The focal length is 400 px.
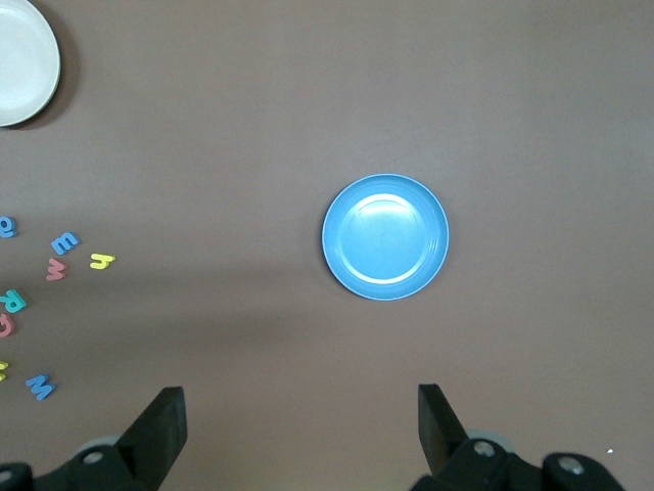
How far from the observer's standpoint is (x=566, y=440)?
2.223 ft

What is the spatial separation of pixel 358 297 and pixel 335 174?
0.200 meters

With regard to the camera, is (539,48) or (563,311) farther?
(563,311)

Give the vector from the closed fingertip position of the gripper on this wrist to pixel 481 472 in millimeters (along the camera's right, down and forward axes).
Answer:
(48, -5, -69)

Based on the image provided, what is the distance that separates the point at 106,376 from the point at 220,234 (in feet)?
0.998

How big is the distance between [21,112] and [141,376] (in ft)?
1.472

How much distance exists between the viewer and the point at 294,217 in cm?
62.9

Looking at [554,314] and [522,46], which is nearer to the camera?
[522,46]

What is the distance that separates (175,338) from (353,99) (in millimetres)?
476

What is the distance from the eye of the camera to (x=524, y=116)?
621 mm

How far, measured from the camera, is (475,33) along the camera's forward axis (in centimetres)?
60.8

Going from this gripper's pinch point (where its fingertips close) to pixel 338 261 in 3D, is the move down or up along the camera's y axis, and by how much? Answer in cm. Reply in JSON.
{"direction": "up", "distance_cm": 3.8}

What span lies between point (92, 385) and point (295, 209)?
1.460ft

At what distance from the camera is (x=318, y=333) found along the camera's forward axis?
0.648m

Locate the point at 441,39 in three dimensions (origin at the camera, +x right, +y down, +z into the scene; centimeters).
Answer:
(17.4, -32.2, 60.8)

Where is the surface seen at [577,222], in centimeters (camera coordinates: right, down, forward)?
(40.5, -4.0, 63.9)

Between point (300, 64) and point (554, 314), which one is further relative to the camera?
point (554, 314)

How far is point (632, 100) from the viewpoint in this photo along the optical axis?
0.622 meters

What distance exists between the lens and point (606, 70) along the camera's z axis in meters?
0.617

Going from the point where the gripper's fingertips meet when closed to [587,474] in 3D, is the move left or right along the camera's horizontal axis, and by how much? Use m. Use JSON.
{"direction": "right", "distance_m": 0.071}

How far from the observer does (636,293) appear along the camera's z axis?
0.654 metres

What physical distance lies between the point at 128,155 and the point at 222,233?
0.188 m

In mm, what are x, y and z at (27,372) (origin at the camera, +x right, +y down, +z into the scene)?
(-496, 206, 643)

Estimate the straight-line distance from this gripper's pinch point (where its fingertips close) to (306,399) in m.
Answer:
0.533

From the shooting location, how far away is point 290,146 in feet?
2.029
